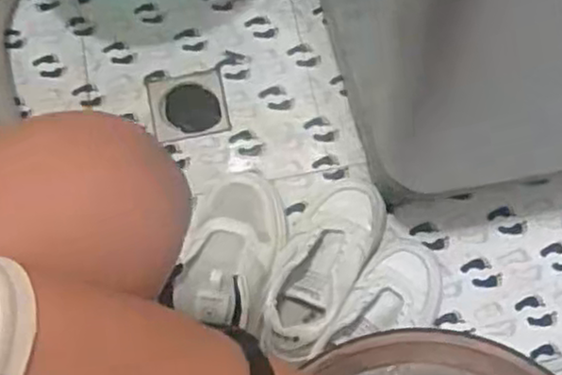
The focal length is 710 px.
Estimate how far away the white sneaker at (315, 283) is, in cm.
83.2
